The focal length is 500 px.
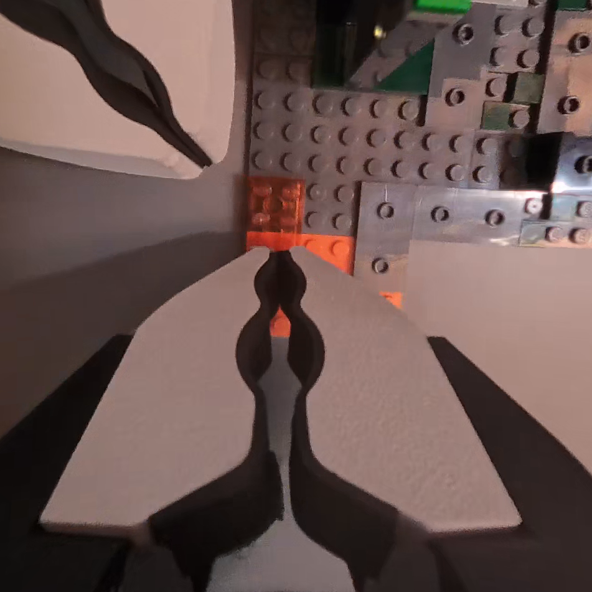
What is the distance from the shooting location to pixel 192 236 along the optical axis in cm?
15.0

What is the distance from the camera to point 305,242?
15.1 cm

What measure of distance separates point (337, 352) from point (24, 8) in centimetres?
7.8

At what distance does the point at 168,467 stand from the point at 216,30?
7.6cm

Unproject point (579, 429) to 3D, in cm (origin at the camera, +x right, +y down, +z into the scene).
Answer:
(9.6, 4.6, 17.5)

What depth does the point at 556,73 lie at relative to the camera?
0.463 feet

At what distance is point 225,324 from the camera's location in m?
0.099

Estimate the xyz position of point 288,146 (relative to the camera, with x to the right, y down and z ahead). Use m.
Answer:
(-0.003, -0.043, 0.144)

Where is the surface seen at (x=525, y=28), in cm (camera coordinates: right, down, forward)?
(6.3, -7.4, 14.0)

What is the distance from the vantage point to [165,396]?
3.23 inches

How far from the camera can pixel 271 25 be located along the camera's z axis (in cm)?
13.5

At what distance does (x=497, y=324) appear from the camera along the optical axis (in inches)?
6.44

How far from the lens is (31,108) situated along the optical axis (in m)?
0.085

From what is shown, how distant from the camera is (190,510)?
6.6cm
